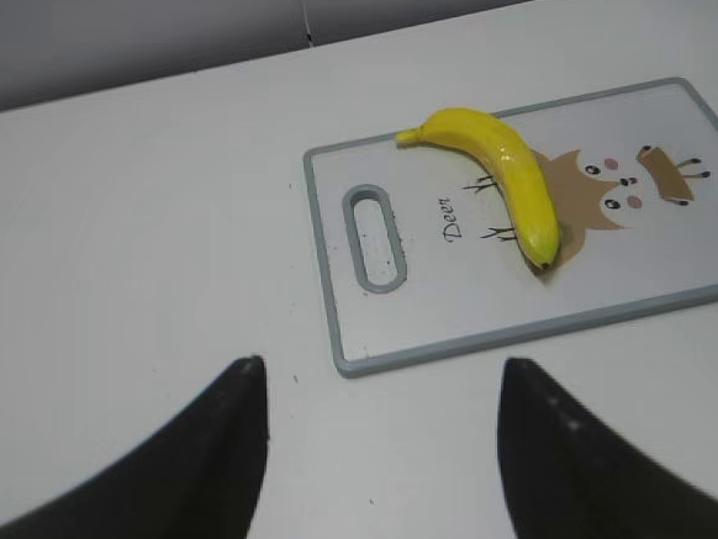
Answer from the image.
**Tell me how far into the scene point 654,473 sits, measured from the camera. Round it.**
8 cm

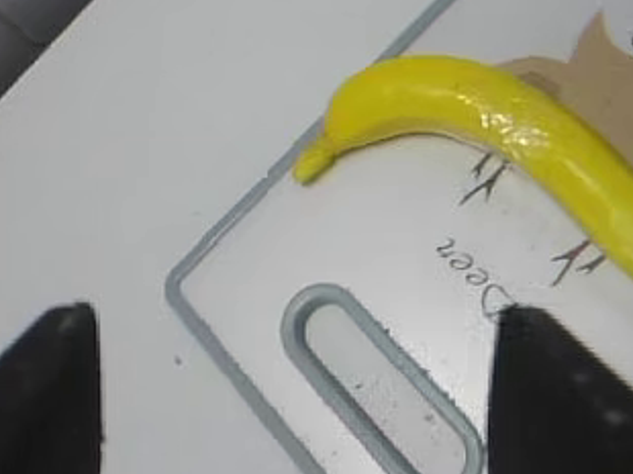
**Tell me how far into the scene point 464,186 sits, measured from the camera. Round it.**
46 cm

